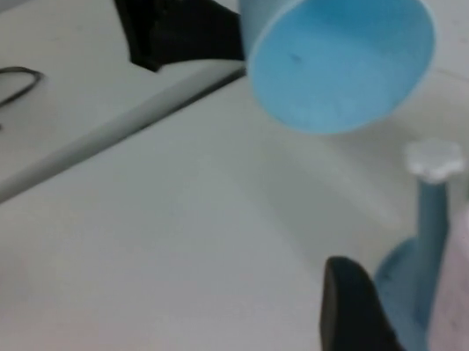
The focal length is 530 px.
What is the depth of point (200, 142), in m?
0.610
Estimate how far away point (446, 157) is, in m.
0.299
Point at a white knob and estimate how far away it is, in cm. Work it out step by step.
Location: (432, 159)
Edge pixels: (406, 165), (463, 157)
Apparent size = sqrt((463 - 406)^2 + (165 - 157)^2) = 58 px
Real size: about 3.4 cm
Distance from the camera = focal length * real size / apparent size = 530 * 3.4 / 58 = 31.1 cm
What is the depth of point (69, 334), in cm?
41.8
